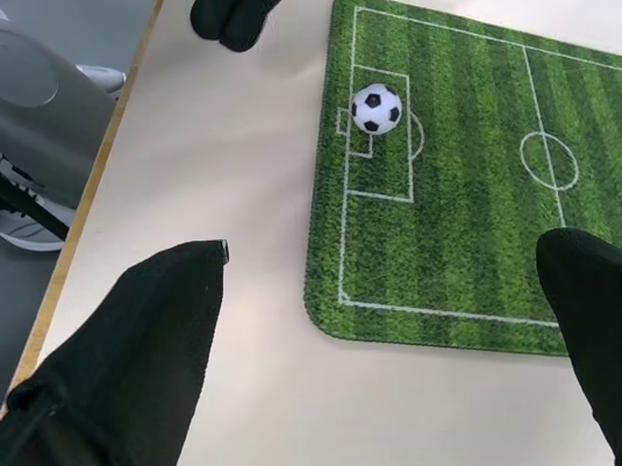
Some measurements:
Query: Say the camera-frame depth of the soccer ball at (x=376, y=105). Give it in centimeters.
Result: around 19 centimeters
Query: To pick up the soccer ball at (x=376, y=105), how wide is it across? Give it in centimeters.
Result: around 2 centimeters
